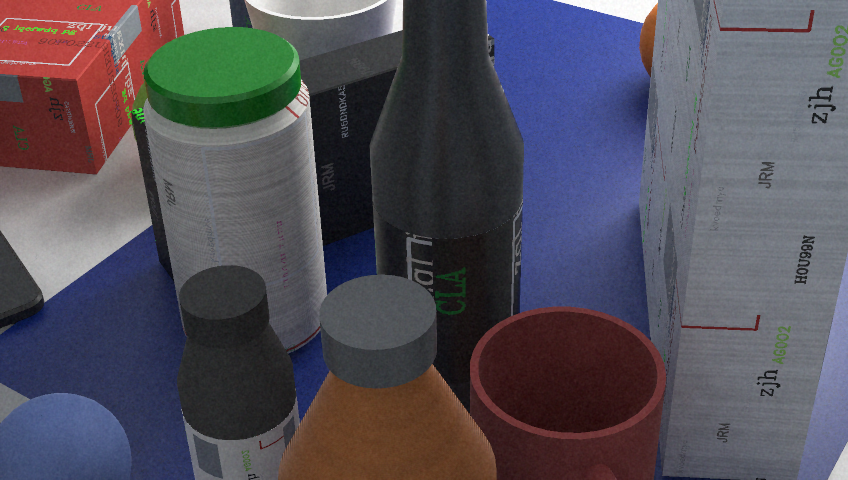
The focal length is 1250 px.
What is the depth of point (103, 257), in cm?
66.3
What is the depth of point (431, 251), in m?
0.48
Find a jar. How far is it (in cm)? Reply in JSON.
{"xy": [239, 167], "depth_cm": 52.0}
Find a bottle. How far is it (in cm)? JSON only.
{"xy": [234, 378], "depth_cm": 43.5}
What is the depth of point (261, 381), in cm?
44.0
